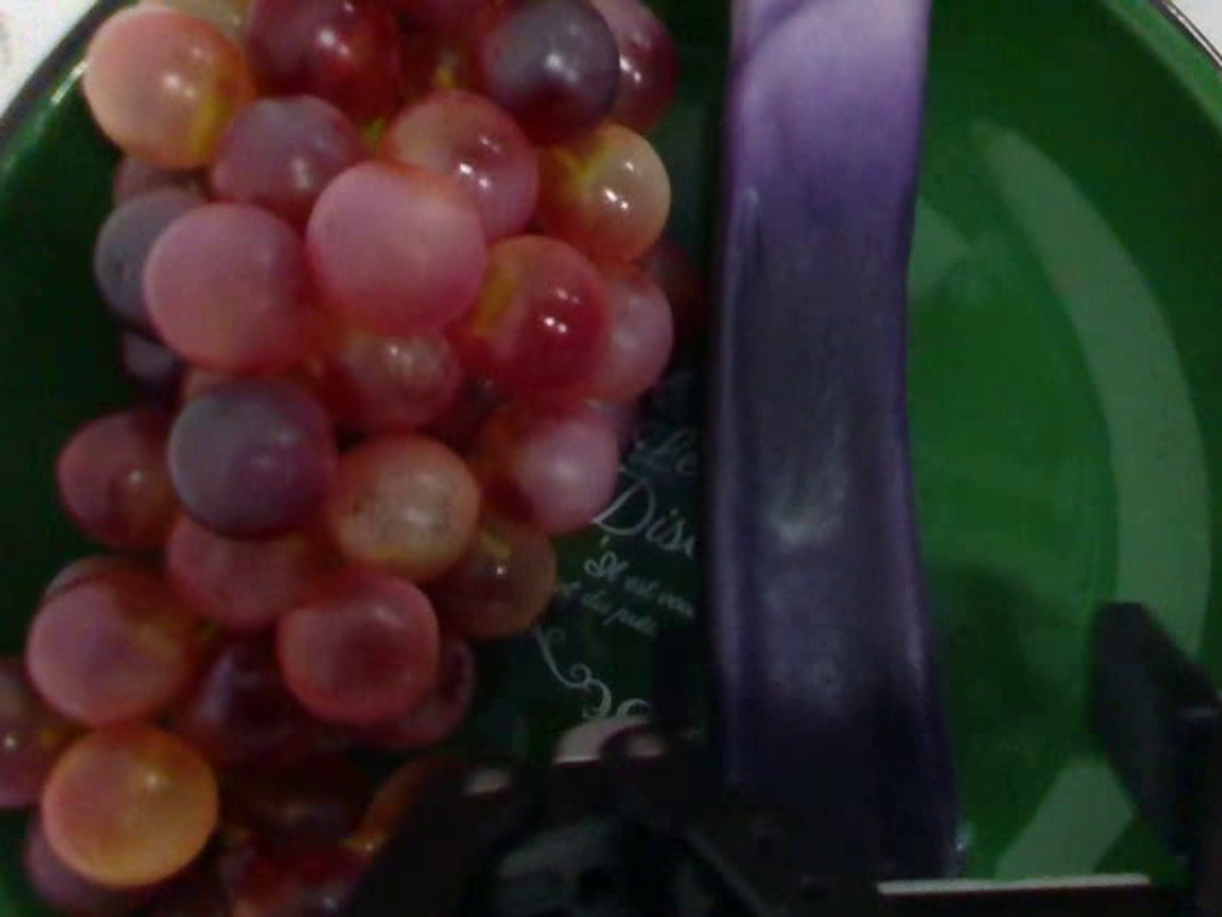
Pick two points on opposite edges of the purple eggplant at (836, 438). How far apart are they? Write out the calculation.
Physical size ≈ 2.9 cm
Edge pixels: (711, 443), (909, 436)
Size in the image = √((909 - 711)² + (443 - 436)²) = 198 px
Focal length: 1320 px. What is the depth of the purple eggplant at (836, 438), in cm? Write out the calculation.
Depth = focal length × physical size / size in the image = 1320 × 2.9 / 198 = 19.3 cm
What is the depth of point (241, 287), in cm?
16.9
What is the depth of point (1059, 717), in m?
0.228
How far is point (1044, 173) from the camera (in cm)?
22.6
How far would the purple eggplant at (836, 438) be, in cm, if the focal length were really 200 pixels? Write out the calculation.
Depth = focal length × physical size / size in the image = 200 × 2.9 / 198 = 2.9 cm
